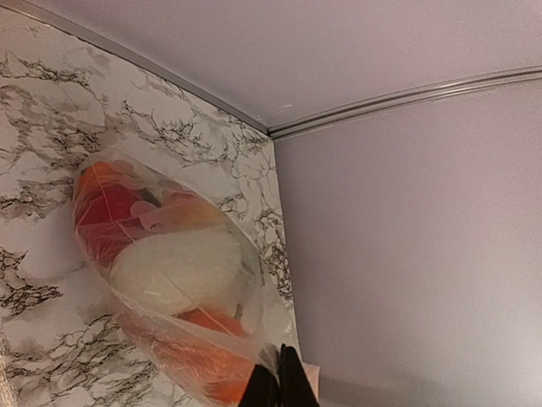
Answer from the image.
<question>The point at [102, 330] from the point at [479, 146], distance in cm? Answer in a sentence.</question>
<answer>The point at [102, 330] and the point at [479, 146] are 80.5 cm apart.</answer>
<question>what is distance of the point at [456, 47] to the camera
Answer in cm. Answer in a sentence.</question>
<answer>The depth of the point at [456, 47] is 44.3 cm.</answer>
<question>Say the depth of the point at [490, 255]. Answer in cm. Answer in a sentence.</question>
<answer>The distance between the lens and the point at [490, 255] is 53.3 cm.</answer>
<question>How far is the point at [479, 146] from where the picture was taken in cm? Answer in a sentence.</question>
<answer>The photo places the point at [479, 146] at a depth of 56.1 cm.</answer>
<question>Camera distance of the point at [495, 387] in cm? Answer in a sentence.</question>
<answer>Looking through the camera, the point at [495, 387] is about 47.4 cm away.</answer>
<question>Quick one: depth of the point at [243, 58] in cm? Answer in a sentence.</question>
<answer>Relative to the camera, the point at [243, 58] sits at a depth of 46.4 cm.</answer>
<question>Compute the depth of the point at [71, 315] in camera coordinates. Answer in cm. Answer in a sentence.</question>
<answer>The camera is separated from the point at [71, 315] by 23.5 cm.</answer>
